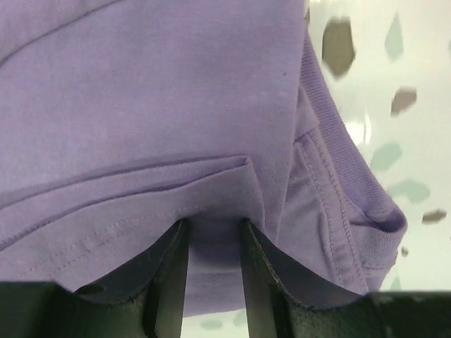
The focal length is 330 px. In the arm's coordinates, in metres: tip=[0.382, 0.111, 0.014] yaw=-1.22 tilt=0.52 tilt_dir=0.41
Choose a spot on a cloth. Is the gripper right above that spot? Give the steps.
Cloth: pixel (113, 111)
Going straight down, the gripper lands at: (213, 228)
Error right in the picture ≈ -0.038 m
Error up in the picture ≈ 0.052 m
Picture right, in the arm's axes = (cos(yaw), sin(yaw)) = (cos(-1.22), sin(-1.22)) = (0.344, -0.939)
Picture up, in the arm's axes = (-sin(yaw), cos(yaw)) = (0.939, 0.344)
Move = error right × picture right + error up × picture up = -0.038 × (0.344, -0.939) + 0.052 × (0.939, 0.344) = (0.036, 0.054) m
New position = tip + move = (0.382, 0.111) + (0.036, 0.054) = (0.418, 0.165) m
Distance to move = √(0.036² + 0.054²) = 0.065 m
Lined up (within 0.02 m)? 0.065 ≥ 0.02, so no
